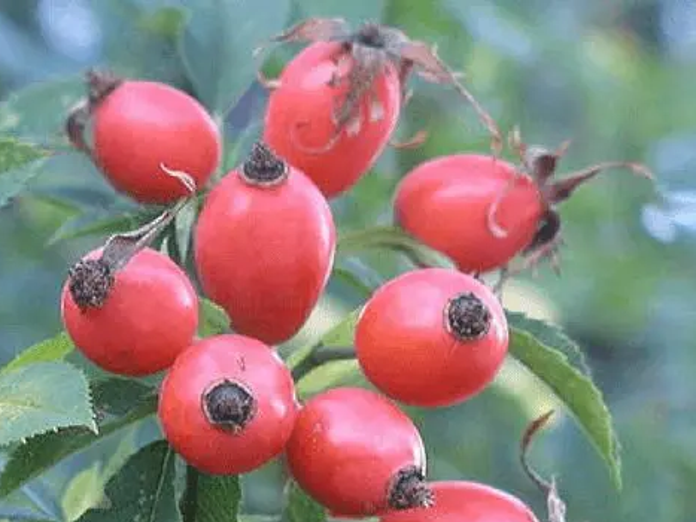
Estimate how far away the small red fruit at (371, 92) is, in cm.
58.5
